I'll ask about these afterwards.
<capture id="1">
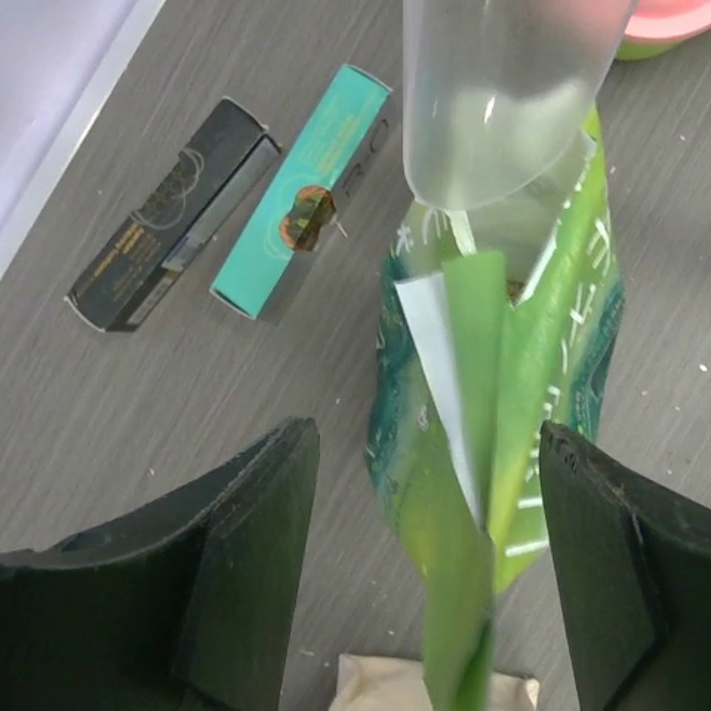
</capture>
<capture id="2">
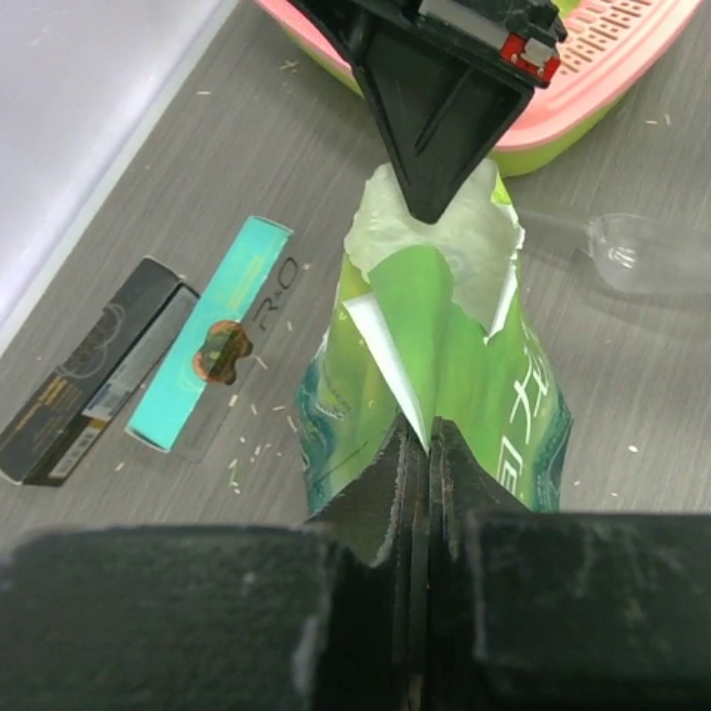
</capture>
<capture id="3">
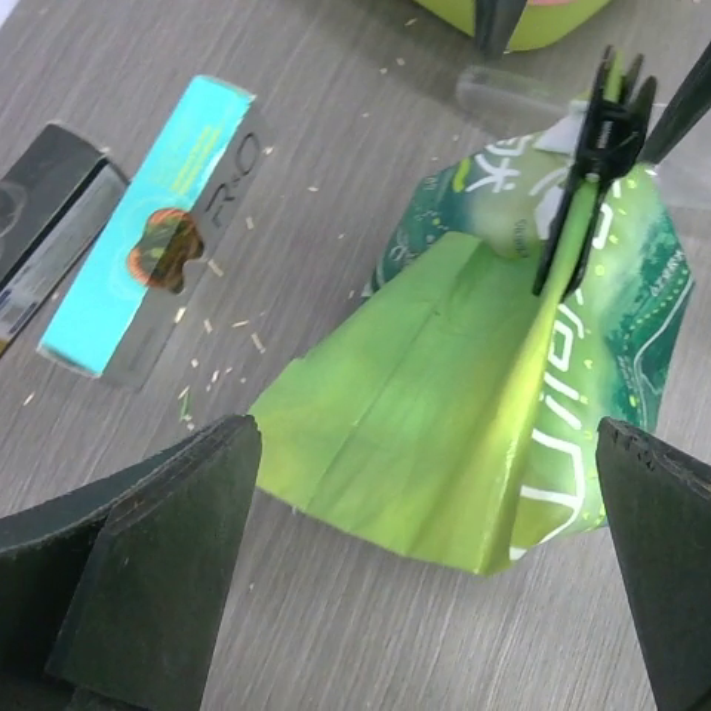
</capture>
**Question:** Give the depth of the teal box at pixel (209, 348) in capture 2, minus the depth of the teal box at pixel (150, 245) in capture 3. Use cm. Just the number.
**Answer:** 9.9

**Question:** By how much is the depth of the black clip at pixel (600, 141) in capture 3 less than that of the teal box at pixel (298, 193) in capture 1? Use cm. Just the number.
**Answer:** 21.7

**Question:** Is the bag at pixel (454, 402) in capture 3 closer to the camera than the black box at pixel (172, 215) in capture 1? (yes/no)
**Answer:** yes

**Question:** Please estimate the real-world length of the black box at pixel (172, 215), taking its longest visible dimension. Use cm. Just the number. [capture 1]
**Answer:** 18.8

